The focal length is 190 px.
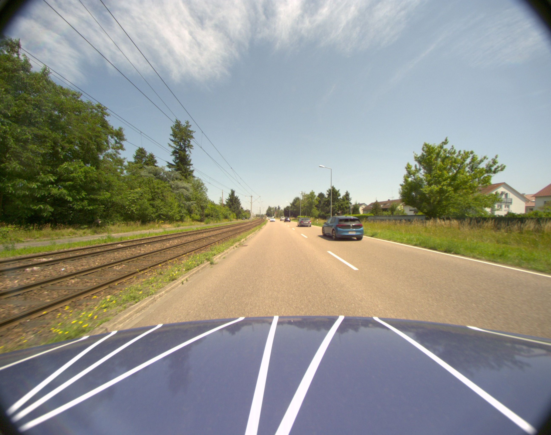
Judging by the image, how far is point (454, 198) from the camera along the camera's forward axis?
21.1 metres

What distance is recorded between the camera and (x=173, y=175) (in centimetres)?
3664

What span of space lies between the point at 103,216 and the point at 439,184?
127ft

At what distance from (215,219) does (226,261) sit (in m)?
46.6

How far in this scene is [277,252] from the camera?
9234mm

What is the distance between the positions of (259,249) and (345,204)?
46192mm

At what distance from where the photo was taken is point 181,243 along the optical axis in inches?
488

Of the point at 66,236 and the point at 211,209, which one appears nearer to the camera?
the point at 66,236

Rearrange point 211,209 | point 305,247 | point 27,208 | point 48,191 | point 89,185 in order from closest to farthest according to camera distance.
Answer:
point 305,247
point 27,208
point 48,191
point 89,185
point 211,209

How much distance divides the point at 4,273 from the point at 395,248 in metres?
14.5

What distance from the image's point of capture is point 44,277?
5376mm

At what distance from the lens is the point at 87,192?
17249 mm

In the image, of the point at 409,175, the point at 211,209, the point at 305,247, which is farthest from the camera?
the point at 211,209

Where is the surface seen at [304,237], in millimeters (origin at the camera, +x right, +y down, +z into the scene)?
(2142, 1394, 15012)

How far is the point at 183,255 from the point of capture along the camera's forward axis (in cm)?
890

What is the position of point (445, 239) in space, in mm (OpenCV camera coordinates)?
(9980, 1184, 11445)

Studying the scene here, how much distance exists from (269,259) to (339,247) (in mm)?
4308

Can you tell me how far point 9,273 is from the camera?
17.2 ft

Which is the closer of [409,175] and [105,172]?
[105,172]

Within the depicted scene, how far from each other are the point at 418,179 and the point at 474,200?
744 centimetres

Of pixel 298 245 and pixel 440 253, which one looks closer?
pixel 440 253

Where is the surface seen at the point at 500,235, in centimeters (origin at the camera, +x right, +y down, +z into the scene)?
(1152, 80, 994)

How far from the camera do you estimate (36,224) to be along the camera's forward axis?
15.2 meters
